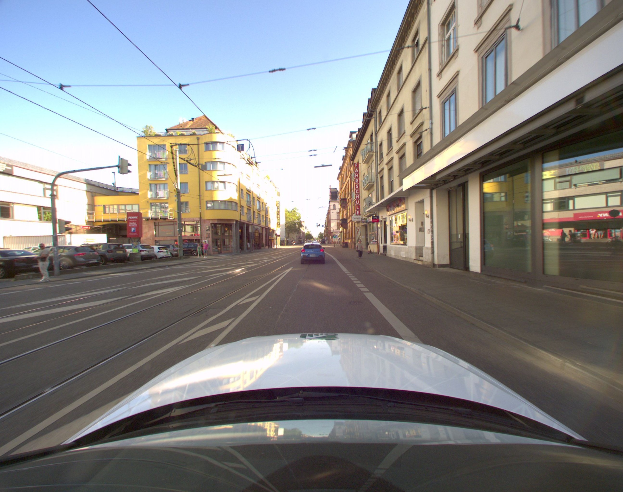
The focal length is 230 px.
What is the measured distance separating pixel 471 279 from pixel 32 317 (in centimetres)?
1163

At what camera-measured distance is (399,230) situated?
1795 centimetres

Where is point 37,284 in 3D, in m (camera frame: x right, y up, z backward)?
(-12.05, -1.69, -10.09)

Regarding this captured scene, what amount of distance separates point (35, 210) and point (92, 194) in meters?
7.28

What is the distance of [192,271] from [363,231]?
21.9 metres

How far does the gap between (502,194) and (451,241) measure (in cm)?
318

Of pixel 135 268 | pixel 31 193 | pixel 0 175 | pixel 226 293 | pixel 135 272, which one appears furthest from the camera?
pixel 31 193

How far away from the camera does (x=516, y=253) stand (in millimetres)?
19237

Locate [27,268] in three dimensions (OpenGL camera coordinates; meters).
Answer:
(-15.00, -1.24, -12.12)

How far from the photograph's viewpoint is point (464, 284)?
6932 mm

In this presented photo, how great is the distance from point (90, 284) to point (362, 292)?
1119 centimetres

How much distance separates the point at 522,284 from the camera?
625cm

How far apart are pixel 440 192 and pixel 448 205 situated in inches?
26.7

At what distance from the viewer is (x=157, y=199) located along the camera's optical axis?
33.1 m

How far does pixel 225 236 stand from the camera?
38.2m

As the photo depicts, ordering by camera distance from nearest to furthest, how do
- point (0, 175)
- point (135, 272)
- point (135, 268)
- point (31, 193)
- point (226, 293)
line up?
point (226, 293), point (135, 272), point (135, 268), point (0, 175), point (31, 193)

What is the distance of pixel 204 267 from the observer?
15.5m

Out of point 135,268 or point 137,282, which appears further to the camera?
point 135,268

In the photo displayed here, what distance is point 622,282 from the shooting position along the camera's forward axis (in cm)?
451

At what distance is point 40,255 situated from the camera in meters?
10.9

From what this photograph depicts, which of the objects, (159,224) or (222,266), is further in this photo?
(159,224)

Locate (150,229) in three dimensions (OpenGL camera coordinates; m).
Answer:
(-23.54, 2.20, -33.17)
